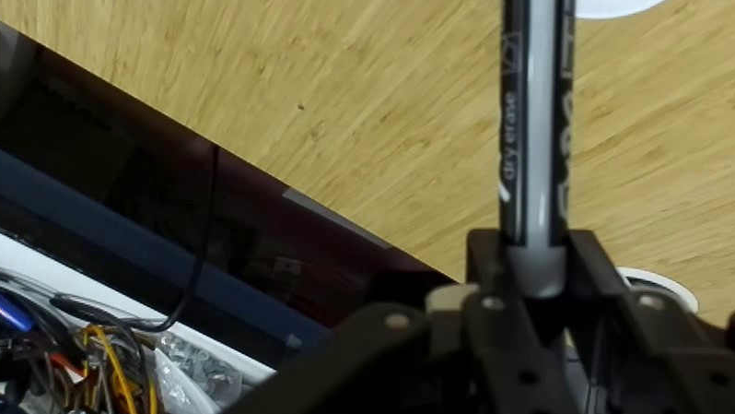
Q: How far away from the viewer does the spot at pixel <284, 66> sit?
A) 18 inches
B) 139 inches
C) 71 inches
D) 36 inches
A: A
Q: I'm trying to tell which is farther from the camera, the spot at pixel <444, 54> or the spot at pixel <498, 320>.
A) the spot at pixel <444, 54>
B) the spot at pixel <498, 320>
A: A
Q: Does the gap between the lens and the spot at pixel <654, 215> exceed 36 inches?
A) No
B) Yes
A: A
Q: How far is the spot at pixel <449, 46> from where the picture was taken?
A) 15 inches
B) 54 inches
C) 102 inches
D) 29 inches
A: A
